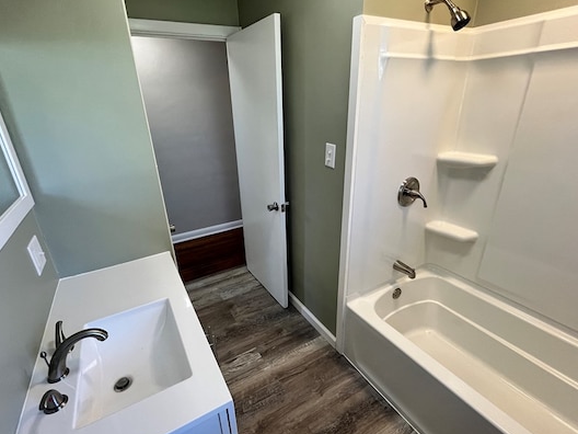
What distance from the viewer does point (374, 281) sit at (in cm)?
169

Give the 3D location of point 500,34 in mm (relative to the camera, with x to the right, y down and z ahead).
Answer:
(953, -821, 1332)

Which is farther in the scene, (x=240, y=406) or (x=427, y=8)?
(x=240, y=406)

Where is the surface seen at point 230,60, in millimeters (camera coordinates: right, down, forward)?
(-417, -1100, 2024)

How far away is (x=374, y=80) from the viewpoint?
4.05 feet

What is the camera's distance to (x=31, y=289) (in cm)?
94

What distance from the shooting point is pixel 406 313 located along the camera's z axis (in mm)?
1802

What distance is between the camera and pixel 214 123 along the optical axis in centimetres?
304

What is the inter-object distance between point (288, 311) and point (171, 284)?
1131 millimetres

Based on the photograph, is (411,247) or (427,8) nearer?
(427,8)

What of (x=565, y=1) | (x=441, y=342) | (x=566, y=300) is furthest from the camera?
(x=441, y=342)

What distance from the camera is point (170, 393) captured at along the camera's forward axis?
763mm

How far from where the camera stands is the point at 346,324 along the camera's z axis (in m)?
1.67

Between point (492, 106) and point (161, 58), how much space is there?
2643mm

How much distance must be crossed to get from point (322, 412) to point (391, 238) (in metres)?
0.98

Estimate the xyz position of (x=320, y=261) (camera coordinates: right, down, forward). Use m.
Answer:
(0.19, 0.27, 1.78)

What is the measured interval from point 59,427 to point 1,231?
56cm

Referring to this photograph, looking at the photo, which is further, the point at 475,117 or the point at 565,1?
the point at 475,117

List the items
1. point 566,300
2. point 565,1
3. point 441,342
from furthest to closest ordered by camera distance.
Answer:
point 441,342
point 566,300
point 565,1

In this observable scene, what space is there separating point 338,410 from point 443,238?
3.75 feet

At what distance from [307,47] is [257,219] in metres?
1.20

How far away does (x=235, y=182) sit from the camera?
336 centimetres

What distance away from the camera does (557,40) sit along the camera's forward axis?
3.85ft
